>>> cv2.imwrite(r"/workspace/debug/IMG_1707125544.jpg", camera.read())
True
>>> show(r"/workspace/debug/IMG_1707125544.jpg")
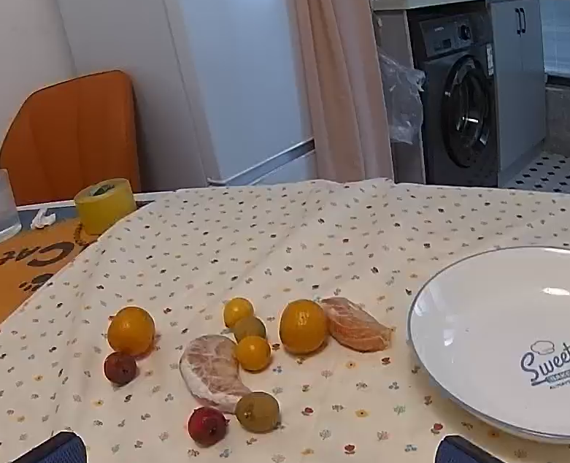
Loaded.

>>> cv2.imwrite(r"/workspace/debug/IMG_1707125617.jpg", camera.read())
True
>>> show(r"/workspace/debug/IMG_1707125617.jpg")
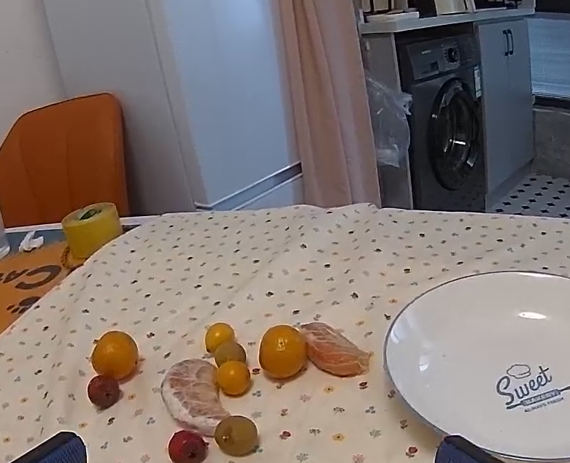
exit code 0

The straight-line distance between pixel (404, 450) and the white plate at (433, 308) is 12.7 cm.
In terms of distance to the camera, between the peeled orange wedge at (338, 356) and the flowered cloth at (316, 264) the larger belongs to the flowered cloth.
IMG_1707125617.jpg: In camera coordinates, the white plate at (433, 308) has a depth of 40.9 cm.
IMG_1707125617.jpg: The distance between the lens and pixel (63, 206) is 130.2 cm.
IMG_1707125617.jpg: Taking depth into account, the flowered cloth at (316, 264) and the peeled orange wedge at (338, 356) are 18.8 cm apart.
